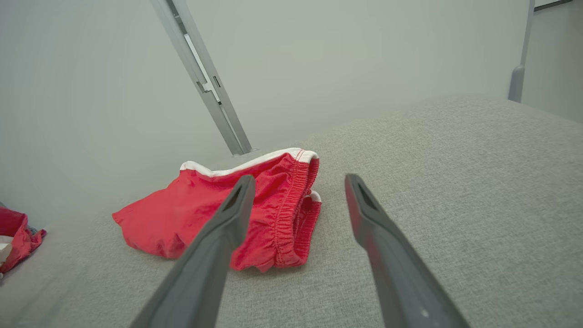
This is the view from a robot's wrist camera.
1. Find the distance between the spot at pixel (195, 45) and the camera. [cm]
63.4 cm
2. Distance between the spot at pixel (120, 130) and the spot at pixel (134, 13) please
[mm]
364 mm
